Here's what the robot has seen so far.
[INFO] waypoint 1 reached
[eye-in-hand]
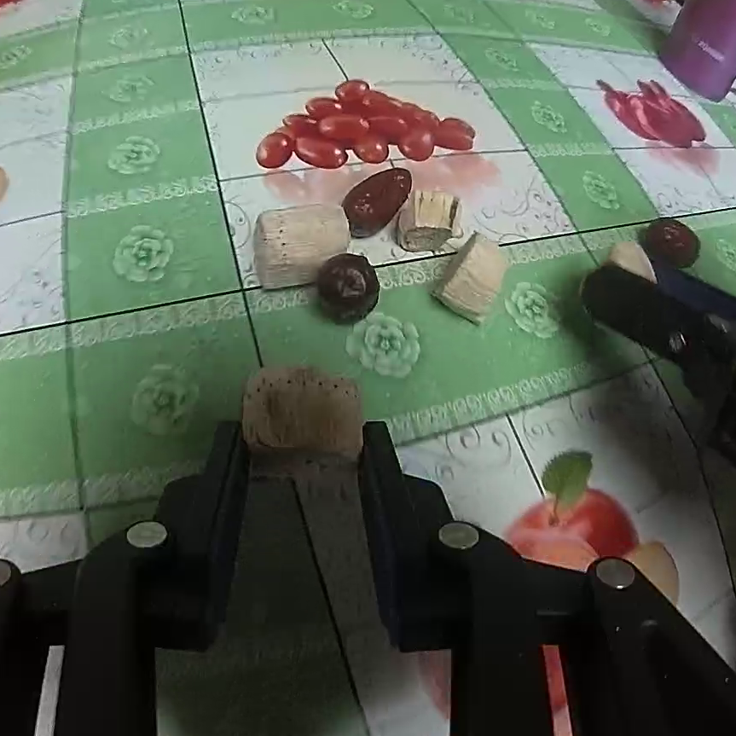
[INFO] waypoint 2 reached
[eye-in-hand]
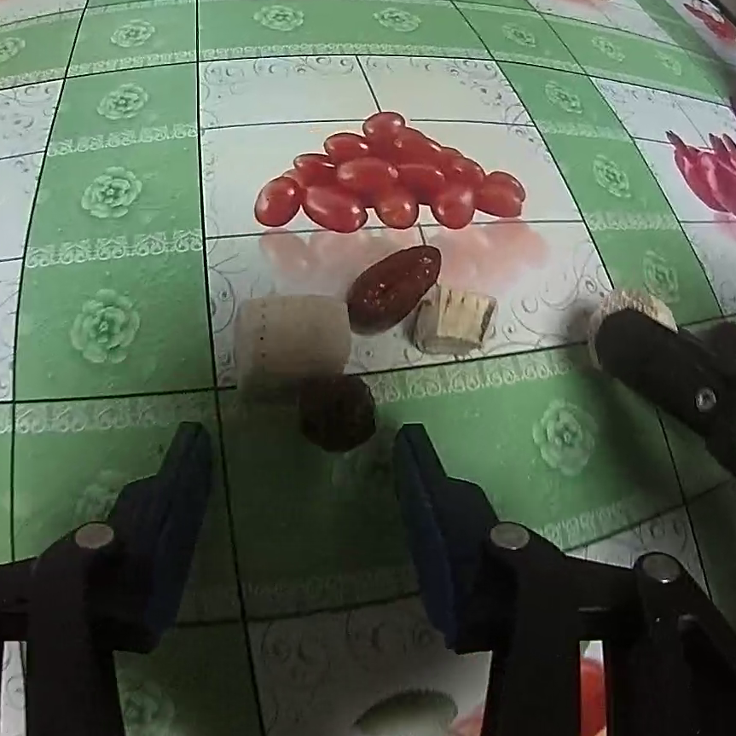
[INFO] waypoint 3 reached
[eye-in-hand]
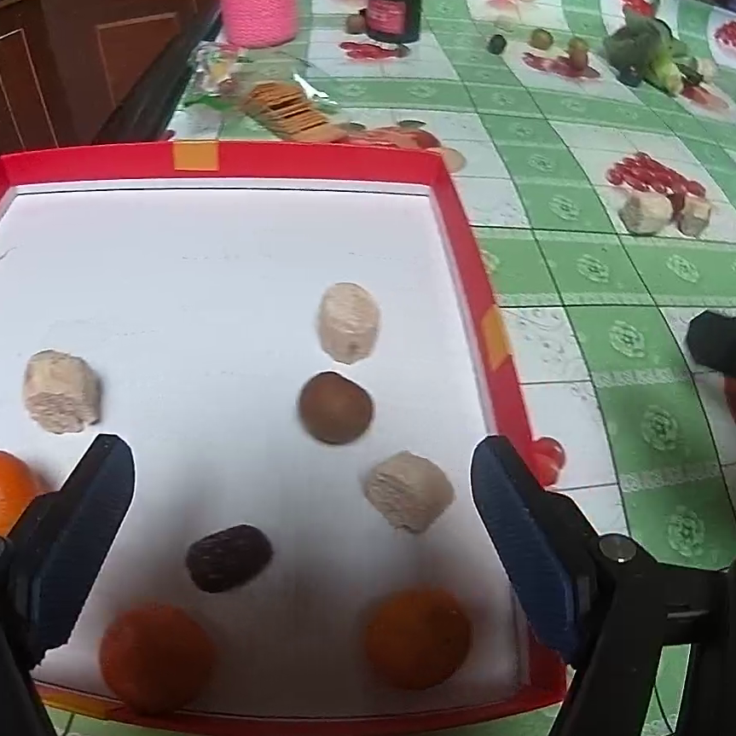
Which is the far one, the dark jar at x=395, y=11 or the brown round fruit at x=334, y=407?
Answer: dark jar
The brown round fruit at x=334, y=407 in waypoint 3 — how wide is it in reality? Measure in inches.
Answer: 1.0
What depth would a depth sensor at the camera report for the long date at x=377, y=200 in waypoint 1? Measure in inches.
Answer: 6.8
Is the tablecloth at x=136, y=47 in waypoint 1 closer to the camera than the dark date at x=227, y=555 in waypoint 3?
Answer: No
